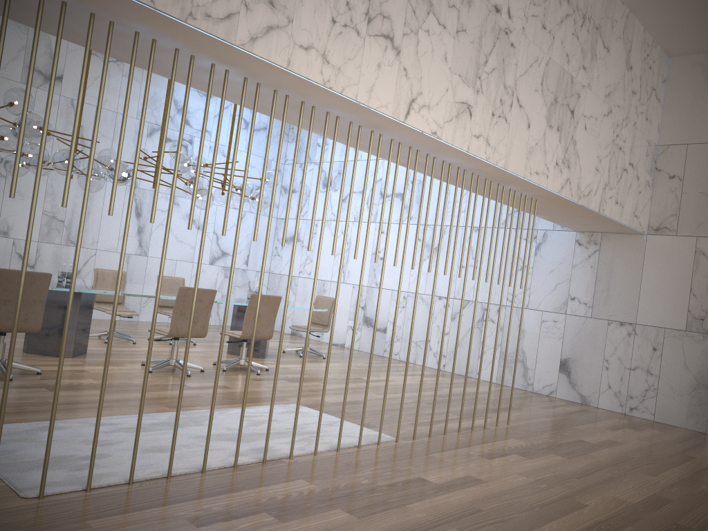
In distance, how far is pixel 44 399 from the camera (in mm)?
5025

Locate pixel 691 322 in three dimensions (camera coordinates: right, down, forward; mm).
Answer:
(4403, 744, 7993)

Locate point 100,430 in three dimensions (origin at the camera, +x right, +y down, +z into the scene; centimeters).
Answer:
(-178, 116, 430)

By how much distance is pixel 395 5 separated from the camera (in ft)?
14.2

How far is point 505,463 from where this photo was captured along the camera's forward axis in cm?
498

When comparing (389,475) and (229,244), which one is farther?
(229,244)

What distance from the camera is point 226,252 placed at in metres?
13.0

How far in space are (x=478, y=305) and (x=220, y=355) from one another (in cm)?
699

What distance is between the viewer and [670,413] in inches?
317

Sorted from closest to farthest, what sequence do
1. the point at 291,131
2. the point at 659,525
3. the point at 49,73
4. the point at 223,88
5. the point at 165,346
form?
the point at 223,88 → the point at 659,525 → the point at 165,346 → the point at 49,73 → the point at 291,131

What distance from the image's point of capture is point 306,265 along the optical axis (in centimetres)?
1310

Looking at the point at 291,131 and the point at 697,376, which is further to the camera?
the point at 291,131

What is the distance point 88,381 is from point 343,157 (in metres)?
7.93

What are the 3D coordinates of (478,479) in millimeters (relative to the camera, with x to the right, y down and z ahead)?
(904, 1550, 4440)

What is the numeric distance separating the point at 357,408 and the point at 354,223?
6355 mm

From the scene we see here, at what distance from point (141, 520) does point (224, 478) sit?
80cm

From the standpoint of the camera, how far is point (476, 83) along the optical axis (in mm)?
5137

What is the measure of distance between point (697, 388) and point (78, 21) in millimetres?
7986

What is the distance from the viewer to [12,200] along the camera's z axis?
32.6 feet

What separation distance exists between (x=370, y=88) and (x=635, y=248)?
5.89 m

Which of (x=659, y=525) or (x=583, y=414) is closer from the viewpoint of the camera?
(x=659, y=525)

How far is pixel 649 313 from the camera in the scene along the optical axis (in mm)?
8354

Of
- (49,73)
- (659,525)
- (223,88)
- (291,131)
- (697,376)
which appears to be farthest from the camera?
(291,131)
